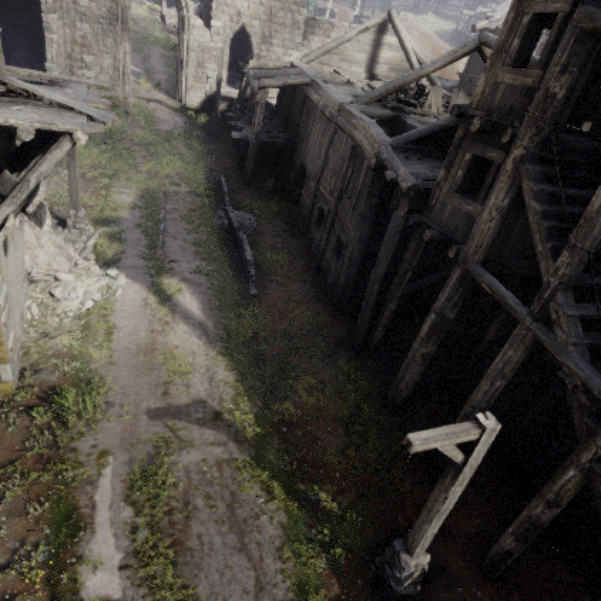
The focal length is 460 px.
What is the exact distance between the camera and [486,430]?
6691mm

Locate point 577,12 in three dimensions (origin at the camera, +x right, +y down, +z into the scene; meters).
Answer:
(4.87, -5.07, 8.18)

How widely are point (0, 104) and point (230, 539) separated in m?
10.1

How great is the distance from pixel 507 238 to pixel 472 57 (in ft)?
85.5

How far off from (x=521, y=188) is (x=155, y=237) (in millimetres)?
13305

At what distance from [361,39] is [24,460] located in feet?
82.7

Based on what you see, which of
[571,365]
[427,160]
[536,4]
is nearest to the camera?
[571,365]

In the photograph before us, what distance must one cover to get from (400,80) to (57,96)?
12.4 meters

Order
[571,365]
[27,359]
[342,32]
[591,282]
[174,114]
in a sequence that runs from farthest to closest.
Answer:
[342,32]
[174,114]
[27,359]
[591,282]
[571,365]

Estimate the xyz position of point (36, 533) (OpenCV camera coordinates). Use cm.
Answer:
(-518, 456, 877)

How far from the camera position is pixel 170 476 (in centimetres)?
997

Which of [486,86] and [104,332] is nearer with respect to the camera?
[486,86]

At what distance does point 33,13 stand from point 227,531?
3004 centimetres

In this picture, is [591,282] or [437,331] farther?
[437,331]

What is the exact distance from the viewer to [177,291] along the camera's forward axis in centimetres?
1553

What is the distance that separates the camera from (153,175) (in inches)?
873

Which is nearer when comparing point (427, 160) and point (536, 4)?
point (536, 4)

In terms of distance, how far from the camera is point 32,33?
2642 cm

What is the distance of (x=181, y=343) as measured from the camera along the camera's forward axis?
44.6 feet

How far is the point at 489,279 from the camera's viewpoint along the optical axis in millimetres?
10023

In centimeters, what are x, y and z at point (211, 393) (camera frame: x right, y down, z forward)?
(-242, 254, 1227)

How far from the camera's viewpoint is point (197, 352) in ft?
44.1

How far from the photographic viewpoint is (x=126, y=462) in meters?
10.2
